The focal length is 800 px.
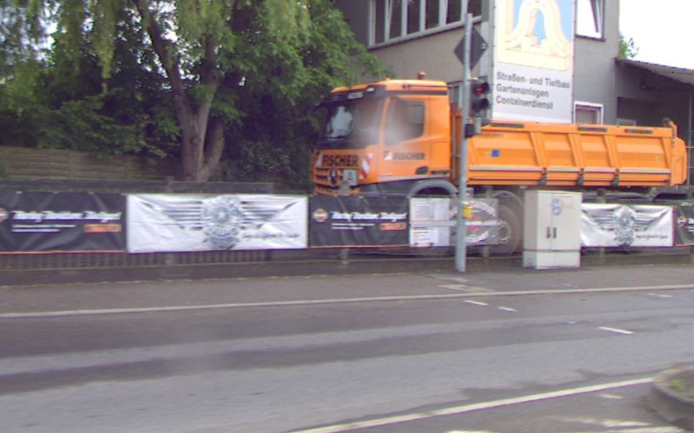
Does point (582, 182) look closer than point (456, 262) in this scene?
No

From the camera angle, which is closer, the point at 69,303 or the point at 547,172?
the point at 69,303

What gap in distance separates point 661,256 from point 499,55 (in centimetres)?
703

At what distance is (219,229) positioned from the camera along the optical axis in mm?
11955

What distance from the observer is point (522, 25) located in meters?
22.9

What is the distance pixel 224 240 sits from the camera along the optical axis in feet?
39.4

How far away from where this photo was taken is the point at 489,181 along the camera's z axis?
1749 cm

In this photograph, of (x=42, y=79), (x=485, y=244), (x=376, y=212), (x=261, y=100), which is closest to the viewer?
(x=376, y=212)

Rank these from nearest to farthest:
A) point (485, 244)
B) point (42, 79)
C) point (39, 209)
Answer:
1. point (39, 209)
2. point (485, 244)
3. point (42, 79)

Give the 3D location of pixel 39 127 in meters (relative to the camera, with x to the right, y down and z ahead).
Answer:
(-7.72, -2.14, 19.34)

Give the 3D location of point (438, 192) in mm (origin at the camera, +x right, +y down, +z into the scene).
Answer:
(1761, -460, 16314)

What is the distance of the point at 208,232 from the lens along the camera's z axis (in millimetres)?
11804

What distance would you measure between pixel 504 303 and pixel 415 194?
358 cm

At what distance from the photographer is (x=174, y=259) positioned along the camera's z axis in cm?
1407

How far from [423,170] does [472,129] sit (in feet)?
5.60

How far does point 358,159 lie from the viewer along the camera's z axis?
592 inches

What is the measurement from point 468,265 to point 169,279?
580cm

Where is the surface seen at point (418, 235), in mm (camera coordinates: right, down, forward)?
(1196, 311, 14182)

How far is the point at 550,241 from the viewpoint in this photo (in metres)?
15.5

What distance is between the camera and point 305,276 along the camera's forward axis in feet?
39.9

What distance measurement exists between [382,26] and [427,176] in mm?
11167

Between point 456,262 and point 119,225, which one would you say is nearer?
point 119,225

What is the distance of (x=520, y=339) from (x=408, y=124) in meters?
8.32
